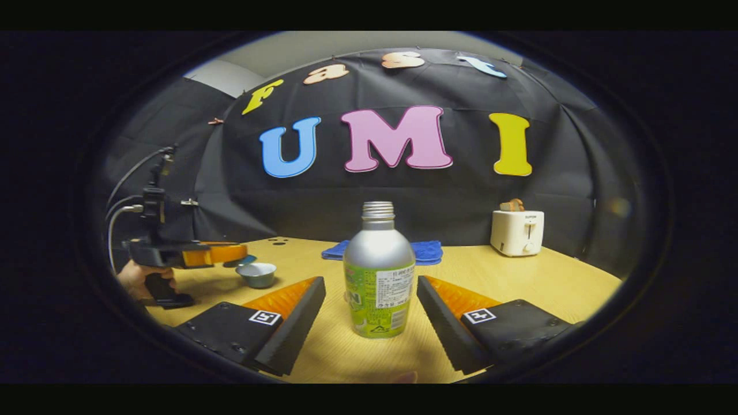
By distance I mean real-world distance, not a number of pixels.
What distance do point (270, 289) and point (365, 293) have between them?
0.781 ft

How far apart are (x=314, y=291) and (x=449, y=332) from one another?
9.2cm

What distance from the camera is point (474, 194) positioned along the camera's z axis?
1.817ft

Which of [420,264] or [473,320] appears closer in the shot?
[473,320]

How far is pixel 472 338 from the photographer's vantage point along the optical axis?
5.9cm

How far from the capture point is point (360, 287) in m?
0.165

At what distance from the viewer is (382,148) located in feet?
1.939

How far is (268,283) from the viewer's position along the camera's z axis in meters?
0.308

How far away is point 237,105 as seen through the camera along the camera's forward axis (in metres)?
0.637

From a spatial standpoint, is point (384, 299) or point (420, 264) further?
point (420, 264)

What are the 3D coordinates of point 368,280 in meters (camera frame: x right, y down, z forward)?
(0.004, 0.055, 0.159)

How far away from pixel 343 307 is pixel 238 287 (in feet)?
0.734

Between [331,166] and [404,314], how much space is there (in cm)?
62.2

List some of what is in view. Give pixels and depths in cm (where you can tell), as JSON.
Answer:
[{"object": "open teacup", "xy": [257, 274]}, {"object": "uncapped bottle", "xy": [379, 271], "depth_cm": 15.6}]

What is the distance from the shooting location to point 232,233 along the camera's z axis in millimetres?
770

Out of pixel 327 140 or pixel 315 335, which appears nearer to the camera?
pixel 315 335

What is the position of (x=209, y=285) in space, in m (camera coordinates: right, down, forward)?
(-0.337, 0.146, 0.284)

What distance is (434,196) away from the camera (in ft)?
1.948
